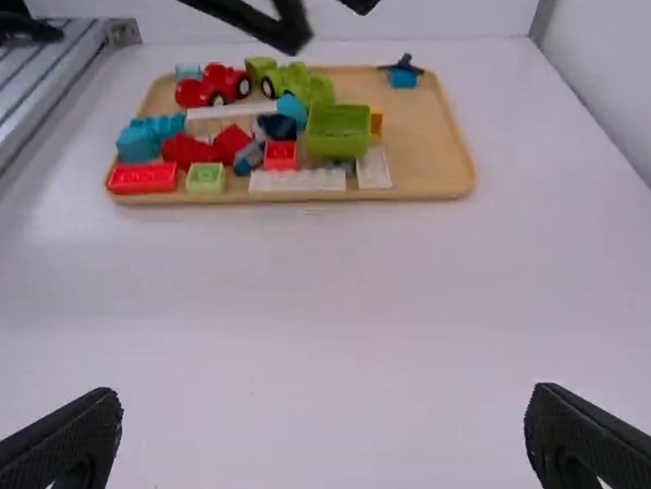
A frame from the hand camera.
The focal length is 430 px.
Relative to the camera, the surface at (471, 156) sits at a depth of 454 millimetres.
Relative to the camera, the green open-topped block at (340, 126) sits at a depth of 463 millimetres.
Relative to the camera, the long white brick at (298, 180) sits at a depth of 427 millimetres.
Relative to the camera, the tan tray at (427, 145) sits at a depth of 485 millimetres.
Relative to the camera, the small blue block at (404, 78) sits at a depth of 572 millimetres.
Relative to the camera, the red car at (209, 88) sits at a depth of 522 millimetres.
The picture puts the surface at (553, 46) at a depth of 657 millimetres.
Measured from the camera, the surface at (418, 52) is 656 millimetres away.
